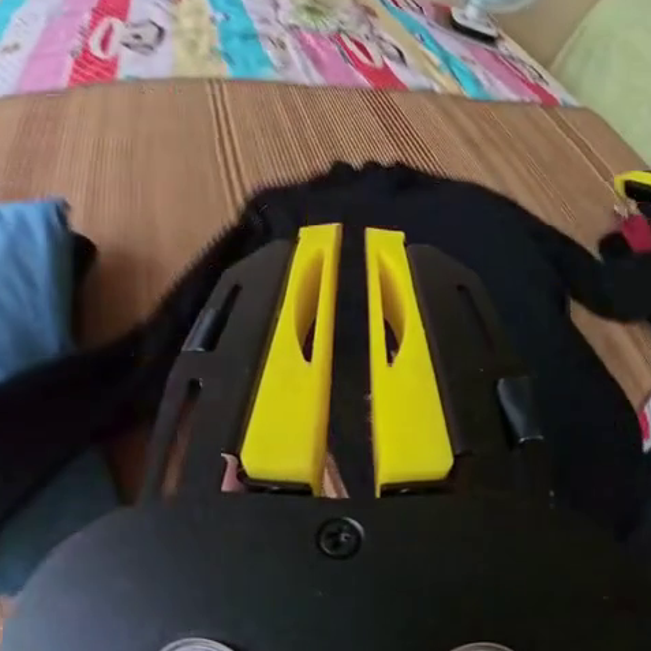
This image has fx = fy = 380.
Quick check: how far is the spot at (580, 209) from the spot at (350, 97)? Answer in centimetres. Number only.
63.5
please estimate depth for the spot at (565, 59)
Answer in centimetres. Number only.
174.5
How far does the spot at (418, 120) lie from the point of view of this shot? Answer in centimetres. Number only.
79.7
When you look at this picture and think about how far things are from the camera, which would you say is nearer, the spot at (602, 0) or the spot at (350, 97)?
spot at (350, 97)
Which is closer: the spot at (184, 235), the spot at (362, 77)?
spot at (184, 235)
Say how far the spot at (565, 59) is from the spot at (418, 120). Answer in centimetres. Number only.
200.7
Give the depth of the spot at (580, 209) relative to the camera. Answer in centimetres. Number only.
78.4
